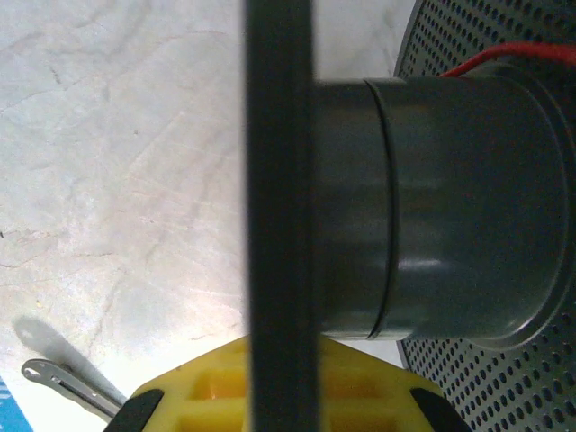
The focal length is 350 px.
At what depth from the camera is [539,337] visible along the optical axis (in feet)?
0.28

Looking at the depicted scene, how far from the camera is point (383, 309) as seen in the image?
0.09 metres

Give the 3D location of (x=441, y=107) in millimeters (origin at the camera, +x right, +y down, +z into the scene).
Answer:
(39, -27, 85)

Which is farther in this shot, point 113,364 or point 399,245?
point 113,364

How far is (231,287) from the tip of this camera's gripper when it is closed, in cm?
19.3

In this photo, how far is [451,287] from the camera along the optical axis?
82 mm

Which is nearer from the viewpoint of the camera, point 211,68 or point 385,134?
point 385,134

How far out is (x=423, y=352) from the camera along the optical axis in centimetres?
14.9

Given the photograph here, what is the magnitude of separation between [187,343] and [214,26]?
0.813ft

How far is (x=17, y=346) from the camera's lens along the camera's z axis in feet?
1.14

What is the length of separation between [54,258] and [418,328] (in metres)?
0.32

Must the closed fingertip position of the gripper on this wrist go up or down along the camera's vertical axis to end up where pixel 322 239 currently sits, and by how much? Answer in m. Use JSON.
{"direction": "up", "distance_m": 0.030}

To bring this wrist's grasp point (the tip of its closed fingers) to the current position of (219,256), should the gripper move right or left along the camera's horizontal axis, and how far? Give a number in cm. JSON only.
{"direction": "left", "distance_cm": 5.0}

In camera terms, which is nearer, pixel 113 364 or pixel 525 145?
pixel 525 145

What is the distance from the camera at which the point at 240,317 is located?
286 millimetres

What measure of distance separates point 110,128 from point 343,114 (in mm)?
233

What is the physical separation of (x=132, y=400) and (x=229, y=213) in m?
0.21

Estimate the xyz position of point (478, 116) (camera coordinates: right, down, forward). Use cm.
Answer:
(4.7, -2.4, 8.4)

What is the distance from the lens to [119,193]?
0.28 meters

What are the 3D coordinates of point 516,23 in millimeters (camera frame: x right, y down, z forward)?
(65, -54, 98)

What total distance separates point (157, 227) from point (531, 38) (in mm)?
254

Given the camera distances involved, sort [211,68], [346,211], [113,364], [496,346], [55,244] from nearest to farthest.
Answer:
1. [346,211]
2. [496,346]
3. [211,68]
4. [55,244]
5. [113,364]

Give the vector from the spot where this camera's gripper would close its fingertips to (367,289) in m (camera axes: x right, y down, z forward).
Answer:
(0.019, -0.018, -0.010)

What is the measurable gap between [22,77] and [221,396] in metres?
0.30

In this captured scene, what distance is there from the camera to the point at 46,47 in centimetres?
25.4

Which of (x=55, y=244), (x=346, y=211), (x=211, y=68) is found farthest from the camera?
(x=55, y=244)

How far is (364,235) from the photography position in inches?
3.10
